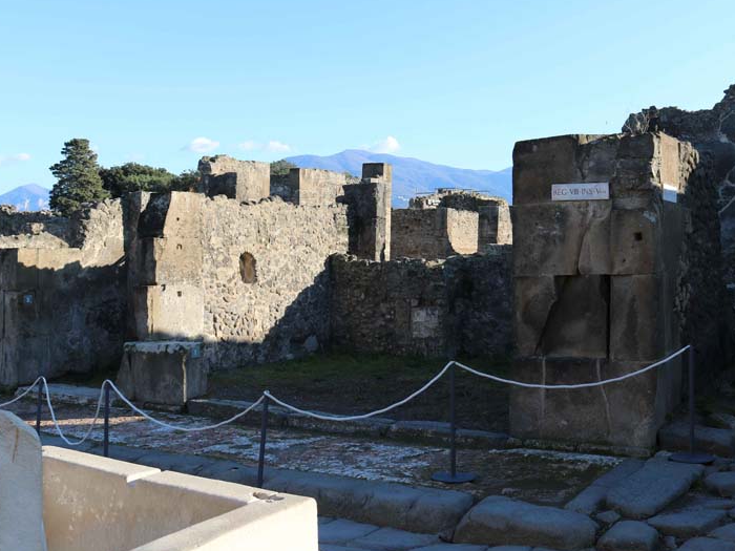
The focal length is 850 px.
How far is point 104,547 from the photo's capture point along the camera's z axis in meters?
3.40

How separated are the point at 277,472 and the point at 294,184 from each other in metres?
16.7

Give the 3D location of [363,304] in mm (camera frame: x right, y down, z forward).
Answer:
(-60, 467, 13614)

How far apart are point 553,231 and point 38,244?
762 centimetres

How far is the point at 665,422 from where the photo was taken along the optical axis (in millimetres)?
6688

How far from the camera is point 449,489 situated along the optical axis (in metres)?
5.73

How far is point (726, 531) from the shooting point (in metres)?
4.80

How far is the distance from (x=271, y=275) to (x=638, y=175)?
7102 mm

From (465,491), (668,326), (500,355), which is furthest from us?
(500,355)

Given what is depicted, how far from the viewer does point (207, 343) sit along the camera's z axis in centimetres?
1133

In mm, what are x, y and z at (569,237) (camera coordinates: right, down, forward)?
(1590, -299, 6724)

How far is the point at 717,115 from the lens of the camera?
14837mm

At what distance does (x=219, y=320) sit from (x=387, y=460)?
5488 millimetres

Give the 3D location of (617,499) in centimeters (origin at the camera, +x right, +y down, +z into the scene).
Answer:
(153, 136, 526)

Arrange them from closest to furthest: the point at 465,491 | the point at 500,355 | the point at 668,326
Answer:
the point at 465,491
the point at 668,326
the point at 500,355

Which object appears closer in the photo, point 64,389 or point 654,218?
point 654,218

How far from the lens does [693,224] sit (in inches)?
303

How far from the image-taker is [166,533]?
10.6 ft

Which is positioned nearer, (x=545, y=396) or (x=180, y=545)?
(x=180, y=545)

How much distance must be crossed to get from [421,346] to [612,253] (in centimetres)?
644

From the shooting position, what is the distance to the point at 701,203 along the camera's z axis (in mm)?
8015

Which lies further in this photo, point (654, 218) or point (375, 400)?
point (375, 400)

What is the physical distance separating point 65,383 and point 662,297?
308 inches
